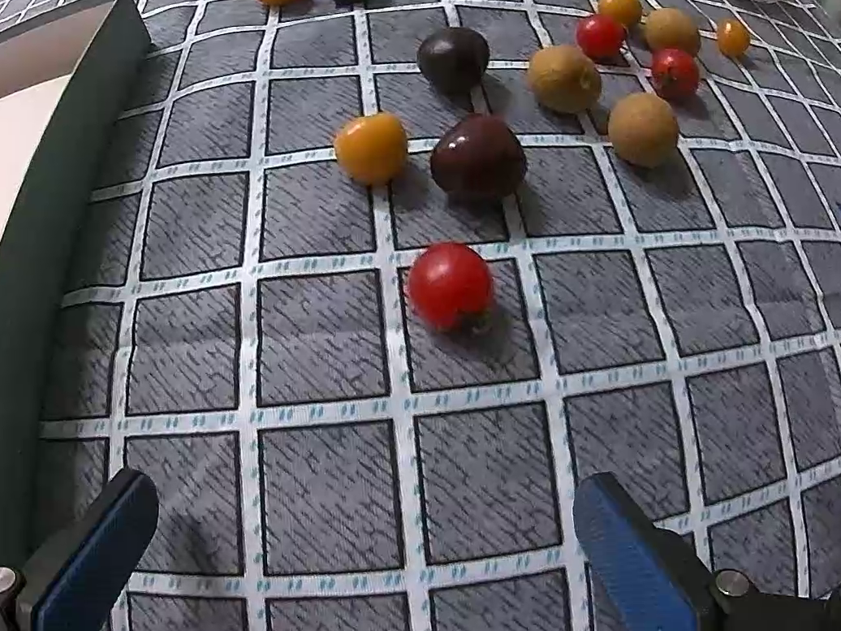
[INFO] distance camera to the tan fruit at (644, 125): 5.3 inches
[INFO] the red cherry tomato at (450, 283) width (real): 0.9 inches
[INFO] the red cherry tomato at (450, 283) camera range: 4.7 inches
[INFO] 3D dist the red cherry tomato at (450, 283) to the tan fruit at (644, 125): 3.6 inches
